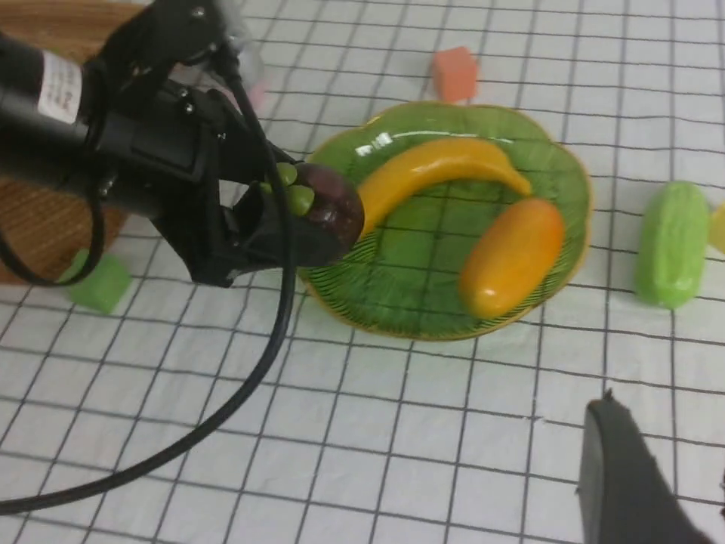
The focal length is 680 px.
Estimate how far from the lens the orange cube at x=455, y=73 is.

0.659 metres

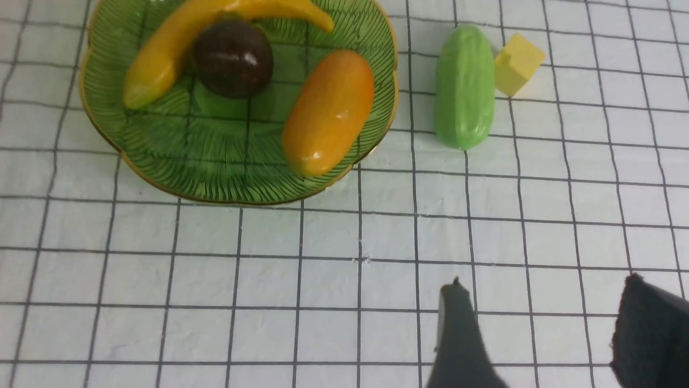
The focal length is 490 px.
Estimate how far from the lens the yellow cube at x=516, y=63 is.

0.441 metres

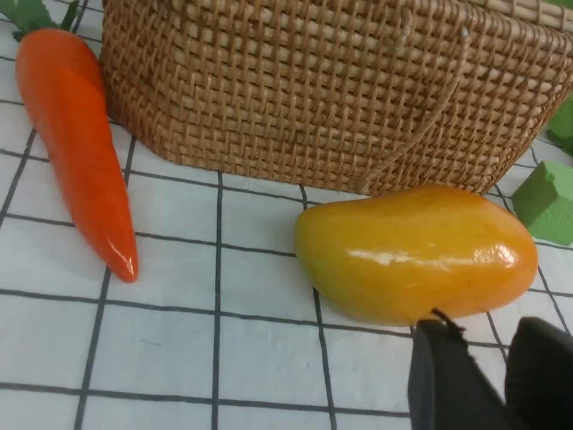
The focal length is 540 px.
Estimate how far from the lens the carrot at x=78, y=154 is.

0.259 metres

